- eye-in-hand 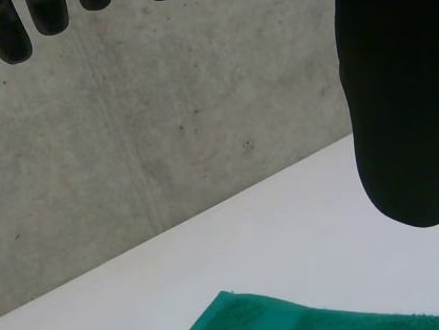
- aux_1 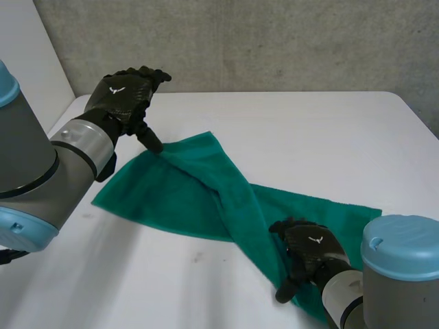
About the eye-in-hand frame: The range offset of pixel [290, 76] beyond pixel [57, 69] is 0.206 m.
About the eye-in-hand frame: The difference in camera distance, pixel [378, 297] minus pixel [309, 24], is -0.393 m.
